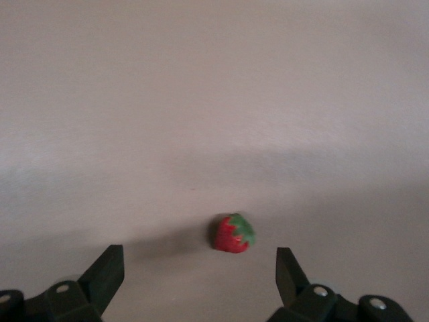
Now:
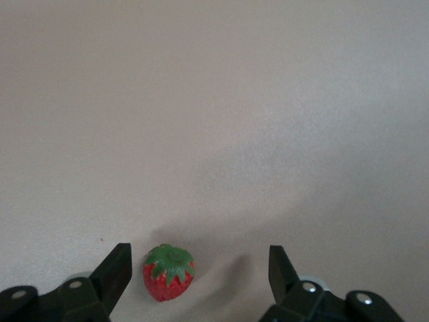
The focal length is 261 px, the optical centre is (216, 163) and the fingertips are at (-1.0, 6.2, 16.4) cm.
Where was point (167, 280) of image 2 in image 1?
[241, 241]
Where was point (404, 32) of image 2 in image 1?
out of view
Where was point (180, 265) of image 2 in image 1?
[250, 235]
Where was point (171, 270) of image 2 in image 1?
[245, 236]
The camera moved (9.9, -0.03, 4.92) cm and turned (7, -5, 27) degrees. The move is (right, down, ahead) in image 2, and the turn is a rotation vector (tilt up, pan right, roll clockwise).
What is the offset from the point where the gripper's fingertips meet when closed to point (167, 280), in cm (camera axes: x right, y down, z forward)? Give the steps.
Same point in image 1: (241, 241)
Lens distortion: small
Without the rotation = (241, 241) rotated by (-7, 5, -27) degrees = (308, 251)
Parallax in x = 308 - 167 = 141 px
Pixels from centre = 308 - 216 = 92 px
Depth = (focal length · move right - pixels from centre · move ahead) / parallax = (261 · 9.9 - 92 · 4.92) / 141 = (2583.9 - 452.64) / 141 = 2131.26 / 141 = 15.1 cm
Right of the camera = (x - centre x) · depth / focal length = (167 - 216) · 15.1 / 261 = -2.8 cm
Down from the camera = (y - centre y) · depth / focal length = (280 - 163) · 15.1 / 261 = 6.8 cm
Offset = (right, down, depth) - fingertips = (-2.8, 6.8, 15.1) - (-1.0, 6.2, 16.4) = (-1.8, 0.6, -1.3) cm
Is that point where the fingertips would close? yes
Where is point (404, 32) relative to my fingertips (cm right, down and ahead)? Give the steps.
Same point in image 1: out of view, so can't triangulate
Depth ≈ 22.7 cm
Right of the camera ≈ 16.5 cm
Down from the camera ≈ -11.6 cm
Offset = (right, down, depth) - fingertips = (16.5, -11.6, 22.7) - (-1.0, 6.2, 16.4) = (17.5, -17.8, 6.3) cm
Is that point where the fingertips would close? no
